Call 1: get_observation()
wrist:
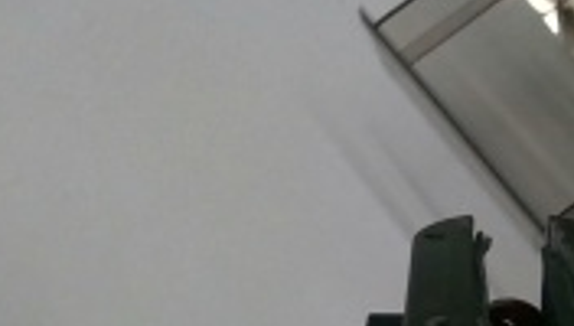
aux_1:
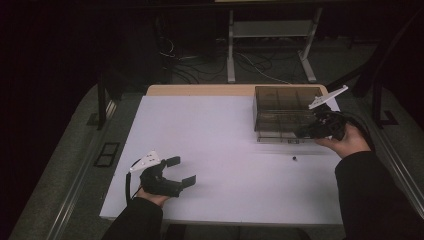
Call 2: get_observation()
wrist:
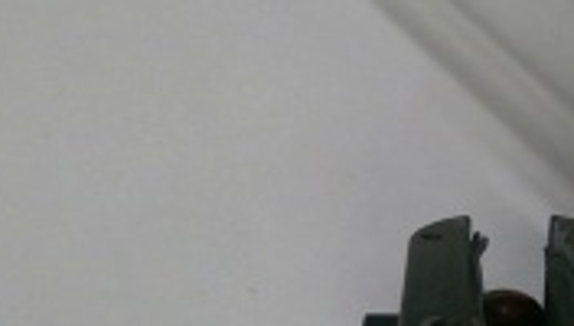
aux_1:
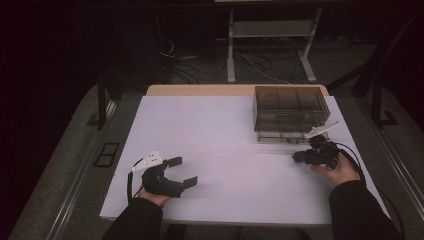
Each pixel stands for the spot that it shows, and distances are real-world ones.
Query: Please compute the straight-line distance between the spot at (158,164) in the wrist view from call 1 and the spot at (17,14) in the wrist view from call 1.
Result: 4.0 in
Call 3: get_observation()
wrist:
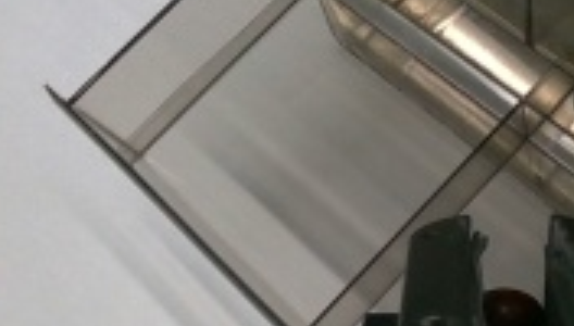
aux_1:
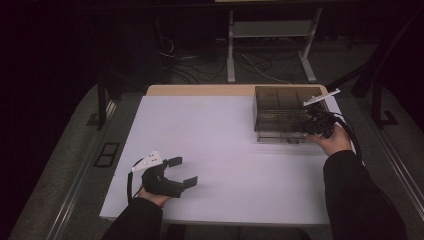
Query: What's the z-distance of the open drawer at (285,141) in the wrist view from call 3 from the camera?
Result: 8.5 in
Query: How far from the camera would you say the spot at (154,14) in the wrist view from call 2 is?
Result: 6.9 in
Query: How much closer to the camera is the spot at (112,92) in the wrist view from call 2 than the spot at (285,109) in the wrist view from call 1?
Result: 3.9 in
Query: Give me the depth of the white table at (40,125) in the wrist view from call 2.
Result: 6.8 in
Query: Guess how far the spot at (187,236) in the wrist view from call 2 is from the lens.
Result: 5.9 in
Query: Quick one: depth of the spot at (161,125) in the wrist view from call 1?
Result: 11.1 in
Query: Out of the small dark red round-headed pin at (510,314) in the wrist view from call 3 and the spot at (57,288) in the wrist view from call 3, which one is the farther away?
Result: the spot at (57,288) in the wrist view from call 3
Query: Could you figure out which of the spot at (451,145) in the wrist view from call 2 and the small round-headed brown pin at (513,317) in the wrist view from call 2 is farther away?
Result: the spot at (451,145) in the wrist view from call 2
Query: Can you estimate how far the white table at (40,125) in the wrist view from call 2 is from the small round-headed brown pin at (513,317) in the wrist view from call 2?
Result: 4.9 in
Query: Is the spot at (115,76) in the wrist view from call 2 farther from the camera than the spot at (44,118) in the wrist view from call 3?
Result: no
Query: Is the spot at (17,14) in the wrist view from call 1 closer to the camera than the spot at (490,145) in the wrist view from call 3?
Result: no
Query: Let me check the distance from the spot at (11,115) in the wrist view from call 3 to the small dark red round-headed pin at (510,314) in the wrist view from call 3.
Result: 8.2 in
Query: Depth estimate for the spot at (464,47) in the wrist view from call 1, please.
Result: 10.1 in
